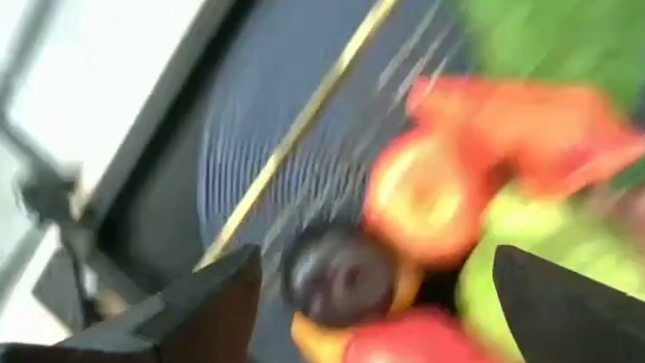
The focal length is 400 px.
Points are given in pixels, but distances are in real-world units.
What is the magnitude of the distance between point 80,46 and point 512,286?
35.4 cm

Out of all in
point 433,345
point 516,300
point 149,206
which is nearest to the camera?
point 516,300

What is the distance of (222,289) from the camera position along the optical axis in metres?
0.08

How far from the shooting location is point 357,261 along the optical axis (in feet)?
0.64

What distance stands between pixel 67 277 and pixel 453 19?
0.35m

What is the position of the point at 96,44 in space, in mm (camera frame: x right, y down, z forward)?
(-174, -106, 318)

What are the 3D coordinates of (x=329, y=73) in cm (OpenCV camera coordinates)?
(0.5, -7.2, 26.8)

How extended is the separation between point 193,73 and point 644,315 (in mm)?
289

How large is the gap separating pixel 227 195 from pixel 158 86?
0.303 feet

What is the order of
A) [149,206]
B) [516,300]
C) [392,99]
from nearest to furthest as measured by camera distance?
[516,300] → [392,99] → [149,206]

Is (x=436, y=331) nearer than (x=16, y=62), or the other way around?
(x=436, y=331)

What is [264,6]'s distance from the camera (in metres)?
0.28

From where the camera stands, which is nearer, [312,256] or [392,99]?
[312,256]

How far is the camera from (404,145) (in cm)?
19.8

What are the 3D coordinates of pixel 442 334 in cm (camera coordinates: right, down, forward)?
(5.6, 7.1, 18.0)

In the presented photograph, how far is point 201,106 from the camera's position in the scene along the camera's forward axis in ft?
0.98

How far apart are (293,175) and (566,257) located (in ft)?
0.59

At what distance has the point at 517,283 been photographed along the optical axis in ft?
0.30

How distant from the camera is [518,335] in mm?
91

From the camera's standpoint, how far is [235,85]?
0.950 ft

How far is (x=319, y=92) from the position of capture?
272 millimetres

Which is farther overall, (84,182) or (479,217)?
(84,182)

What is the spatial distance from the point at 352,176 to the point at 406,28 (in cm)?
10.1
